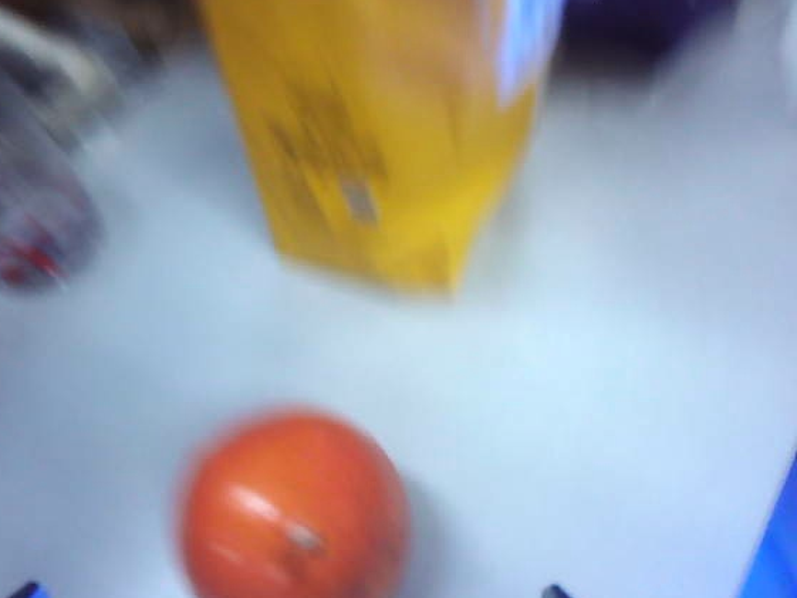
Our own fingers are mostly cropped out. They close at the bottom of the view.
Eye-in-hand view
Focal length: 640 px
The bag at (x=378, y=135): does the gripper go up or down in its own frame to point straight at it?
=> up
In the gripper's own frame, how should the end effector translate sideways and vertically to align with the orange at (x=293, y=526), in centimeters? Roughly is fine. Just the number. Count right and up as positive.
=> (-1, -6)
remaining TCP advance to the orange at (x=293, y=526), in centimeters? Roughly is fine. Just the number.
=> 7
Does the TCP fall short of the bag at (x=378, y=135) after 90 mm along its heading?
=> yes
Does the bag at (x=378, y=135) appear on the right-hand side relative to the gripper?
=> yes
